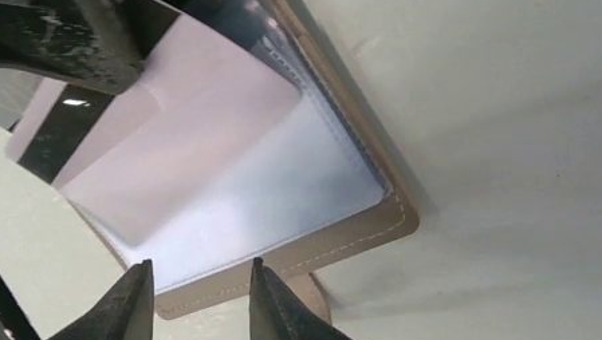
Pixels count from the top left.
Please tell me the depth of the spot at pixel x=211, y=56 as seen from the camera.
roughly 14.1 centimeters

How much distance lies between the spot at pixel x=337, y=252 and the spot at pixel x=557, y=339, point to point?
roughly 6.2 centimeters

Hey, which is nearer the camera, the spot at pixel x=263, y=336 or the spot at pixel x=23, y=189?
the spot at pixel x=263, y=336

How far does the spot at pixel x=557, y=339 lie from the point of view of this shot?
roughly 16.4 centimeters

In the actual world, the spot at pixel x=333, y=103 is how far from the spot at pixel x=211, y=56?
roughly 3.3 centimeters

please estimate depth for the spot at pixel x=359, y=155
roughly 15.2 centimeters

